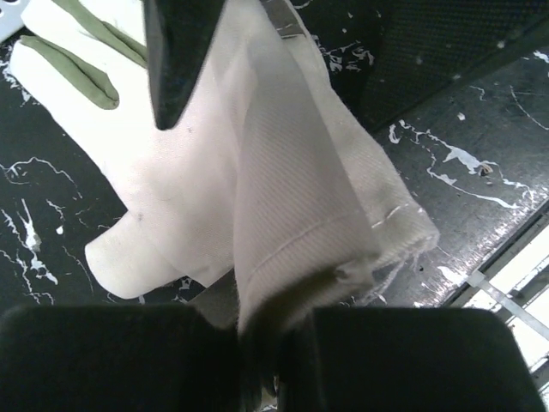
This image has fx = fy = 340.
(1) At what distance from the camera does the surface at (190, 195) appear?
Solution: Around 181 mm
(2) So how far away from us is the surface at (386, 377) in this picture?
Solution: Around 30 mm
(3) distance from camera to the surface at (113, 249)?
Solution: Around 190 mm
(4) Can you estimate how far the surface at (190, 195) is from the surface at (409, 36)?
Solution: Around 124 mm
